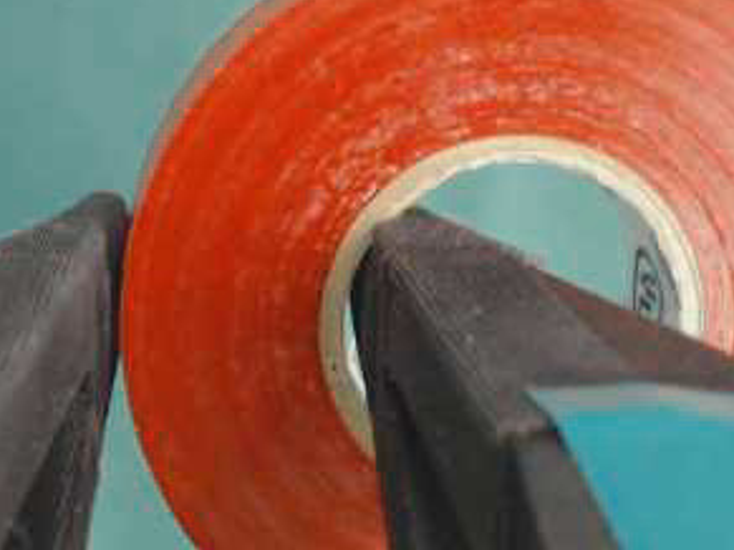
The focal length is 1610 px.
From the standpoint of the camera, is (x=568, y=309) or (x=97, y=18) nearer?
(x=568, y=309)

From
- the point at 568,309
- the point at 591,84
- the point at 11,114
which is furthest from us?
the point at 11,114

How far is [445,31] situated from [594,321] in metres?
0.03

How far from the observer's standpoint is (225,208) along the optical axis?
0.13 metres

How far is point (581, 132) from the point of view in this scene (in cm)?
13.2

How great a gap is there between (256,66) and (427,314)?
3.0cm

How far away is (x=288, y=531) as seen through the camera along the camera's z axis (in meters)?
0.14

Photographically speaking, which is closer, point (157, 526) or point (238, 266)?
point (238, 266)

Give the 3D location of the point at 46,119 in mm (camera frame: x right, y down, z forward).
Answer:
(-46, -22, 230)

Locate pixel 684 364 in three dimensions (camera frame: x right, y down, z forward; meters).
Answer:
(0.020, 0.006, 0.104)

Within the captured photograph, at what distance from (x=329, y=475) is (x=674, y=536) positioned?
0.06m

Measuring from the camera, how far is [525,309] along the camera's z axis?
10.9cm

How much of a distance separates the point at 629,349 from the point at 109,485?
0.14 metres

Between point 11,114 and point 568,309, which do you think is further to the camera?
point 11,114

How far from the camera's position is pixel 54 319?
111 millimetres

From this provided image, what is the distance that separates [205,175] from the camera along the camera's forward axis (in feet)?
0.42

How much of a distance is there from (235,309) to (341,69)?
2.1cm

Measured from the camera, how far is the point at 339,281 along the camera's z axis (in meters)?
0.13

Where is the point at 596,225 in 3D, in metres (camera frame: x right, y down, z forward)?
(0.035, -0.008, 0.249)

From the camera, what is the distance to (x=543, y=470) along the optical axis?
0.08 metres

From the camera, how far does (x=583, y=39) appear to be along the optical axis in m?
0.13

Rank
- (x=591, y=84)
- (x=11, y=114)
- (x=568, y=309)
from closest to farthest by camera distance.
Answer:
(x=568, y=309) → (x=591, y=84) → (x=11, y=114)
